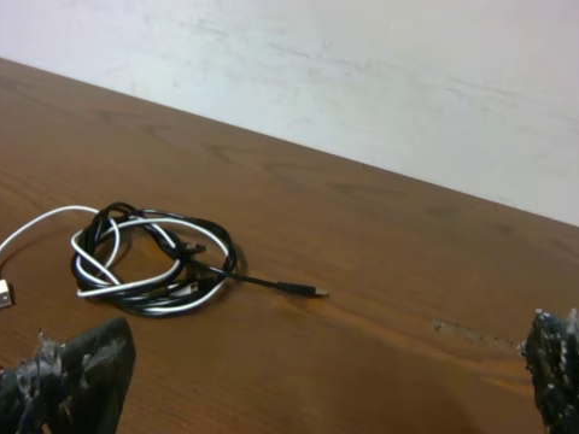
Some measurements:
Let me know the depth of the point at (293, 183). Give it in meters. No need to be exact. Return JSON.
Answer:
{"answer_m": 0.52}
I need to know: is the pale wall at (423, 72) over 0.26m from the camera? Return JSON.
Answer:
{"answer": true}
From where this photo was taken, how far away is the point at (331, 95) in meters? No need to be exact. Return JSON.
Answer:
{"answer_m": 0.56}
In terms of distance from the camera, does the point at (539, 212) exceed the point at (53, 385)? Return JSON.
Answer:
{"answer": true}
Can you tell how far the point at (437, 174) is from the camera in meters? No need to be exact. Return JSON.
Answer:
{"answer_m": 0.56}
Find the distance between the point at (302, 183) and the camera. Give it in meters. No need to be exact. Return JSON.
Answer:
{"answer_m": 0.52}
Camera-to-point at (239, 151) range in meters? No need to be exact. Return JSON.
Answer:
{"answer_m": 0.58}
